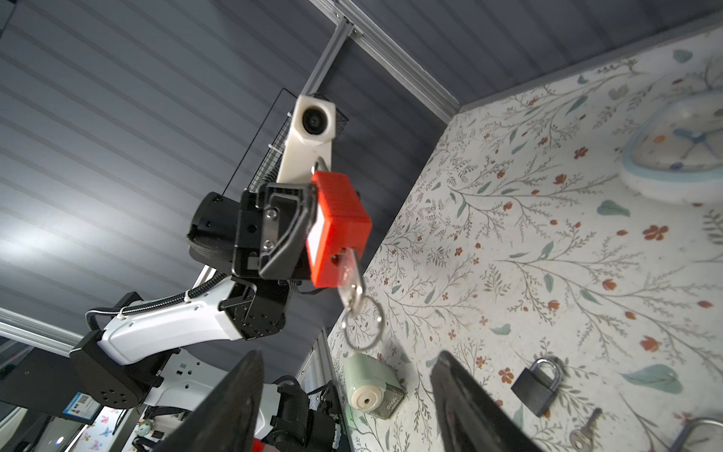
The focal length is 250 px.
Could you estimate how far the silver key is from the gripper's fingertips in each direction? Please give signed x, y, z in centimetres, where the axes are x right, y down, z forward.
(0.2, -2.7, 1.1)

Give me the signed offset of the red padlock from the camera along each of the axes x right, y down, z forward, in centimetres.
(-0.4, 0.3, 10.7)

